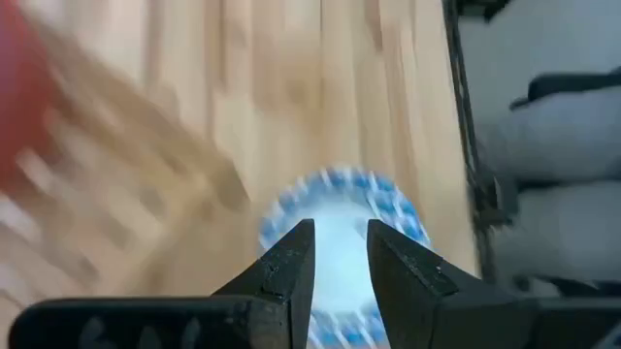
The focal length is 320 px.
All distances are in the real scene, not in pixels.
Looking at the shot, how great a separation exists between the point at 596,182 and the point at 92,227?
0.926 metres

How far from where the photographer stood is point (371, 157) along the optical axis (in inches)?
16.41

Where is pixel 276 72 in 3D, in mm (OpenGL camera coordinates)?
(-50, 142, -422)

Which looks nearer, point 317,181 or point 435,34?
point 317,181

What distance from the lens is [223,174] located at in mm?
382

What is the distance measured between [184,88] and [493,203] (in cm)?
40.5

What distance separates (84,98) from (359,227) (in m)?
0.371

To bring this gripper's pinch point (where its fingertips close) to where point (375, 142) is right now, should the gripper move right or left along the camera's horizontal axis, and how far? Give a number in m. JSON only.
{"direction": "right", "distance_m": 0.074}

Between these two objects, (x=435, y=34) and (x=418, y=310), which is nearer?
(x=418, y=310)

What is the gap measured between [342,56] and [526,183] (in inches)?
23.66

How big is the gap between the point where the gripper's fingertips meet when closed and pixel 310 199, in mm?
242

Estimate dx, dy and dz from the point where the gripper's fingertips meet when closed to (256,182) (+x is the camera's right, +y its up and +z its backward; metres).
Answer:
(-0.080, 0.013, -0.277)

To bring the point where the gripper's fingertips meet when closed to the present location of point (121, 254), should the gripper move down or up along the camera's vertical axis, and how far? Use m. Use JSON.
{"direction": "down", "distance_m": 0.069}

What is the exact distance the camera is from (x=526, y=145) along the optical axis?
2.290 ft

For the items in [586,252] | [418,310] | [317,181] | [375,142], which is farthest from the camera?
[586,252]

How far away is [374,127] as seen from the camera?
426mm

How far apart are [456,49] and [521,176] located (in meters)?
0.432

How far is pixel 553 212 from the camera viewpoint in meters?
0.691

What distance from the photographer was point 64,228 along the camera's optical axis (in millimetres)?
351

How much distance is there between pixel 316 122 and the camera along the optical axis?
41.5 cm

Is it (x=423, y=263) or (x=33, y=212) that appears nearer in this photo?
(x=423, y=263)

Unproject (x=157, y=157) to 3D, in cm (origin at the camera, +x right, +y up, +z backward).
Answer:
(-18.7, 2.4, -37.7)

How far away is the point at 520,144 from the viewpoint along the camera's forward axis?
70.4 cm

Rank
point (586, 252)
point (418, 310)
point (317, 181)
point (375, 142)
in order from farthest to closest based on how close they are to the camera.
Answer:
point (586, 252) → point (375, 142) → point (317, 181) → point (418, 310)

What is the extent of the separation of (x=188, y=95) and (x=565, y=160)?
29.54 inches

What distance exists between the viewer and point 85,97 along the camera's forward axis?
0.378m

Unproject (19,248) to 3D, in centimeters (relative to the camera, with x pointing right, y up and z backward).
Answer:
(-31.9, -7.7, -33.8)
